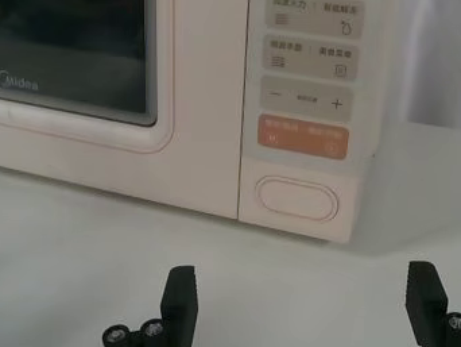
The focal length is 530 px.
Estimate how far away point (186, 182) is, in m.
0.377
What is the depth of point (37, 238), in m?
0.361
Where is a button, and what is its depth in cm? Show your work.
Location: (294, 197)
Endpoints: (257, 190), (337, 206)
Size in the image = √((337 - 257)² + (206 - 190)²) = 82 px
True size ≈ 5.5 cm
Depth = focal length · true size / size in the image = 530 · 5.5 / 82 = 35.5 cm
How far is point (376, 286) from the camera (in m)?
0.345
